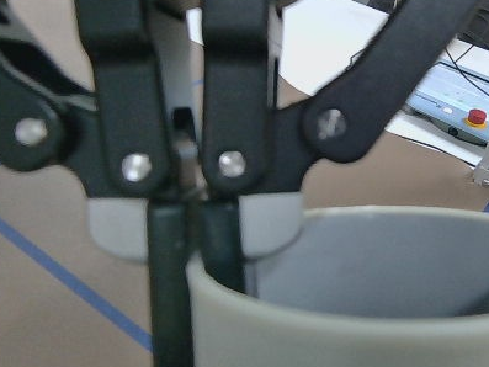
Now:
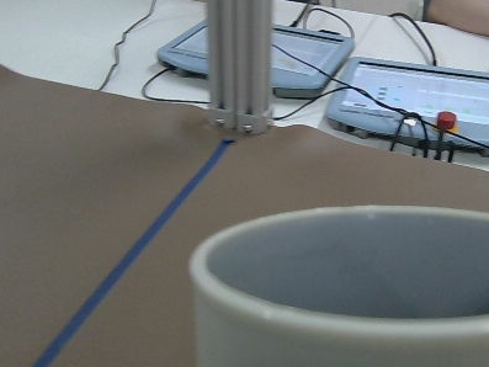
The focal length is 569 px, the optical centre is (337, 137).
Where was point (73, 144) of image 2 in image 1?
[352, 171]
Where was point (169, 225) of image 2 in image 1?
hidden
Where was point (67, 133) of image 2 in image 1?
hidden
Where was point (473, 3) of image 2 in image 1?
out of view
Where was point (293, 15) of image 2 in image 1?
out of view
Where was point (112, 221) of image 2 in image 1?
hidden
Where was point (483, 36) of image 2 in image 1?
out of view
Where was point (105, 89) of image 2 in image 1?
hidden
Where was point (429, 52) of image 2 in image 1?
out of view
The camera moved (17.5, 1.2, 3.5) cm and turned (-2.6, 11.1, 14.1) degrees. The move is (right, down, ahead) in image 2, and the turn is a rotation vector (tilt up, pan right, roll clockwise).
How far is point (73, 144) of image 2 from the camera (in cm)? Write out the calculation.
In image 1: (352, 171)
Lens distortion: small
With the camera's turn undone = (352, 171) rotated by (2.6, -11.1, -14.1) degrees = (247, 154)
Disparity in x = 247 - 73 = 174 px
Pixels from centre = 247 - 337 = -90 px
Depth = (focal length * move right - pixels from centre * move ahead) / disparity = (569 * 17.5 - (-90) * 3.5) / 174 = (9957.5 - (-315)) / 174 = 10272.5 / 174 = 59.0 cm
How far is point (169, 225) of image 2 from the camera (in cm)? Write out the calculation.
In image 1: hidden, so can't triangulate
Depth by eye ≈ 49.4 cm
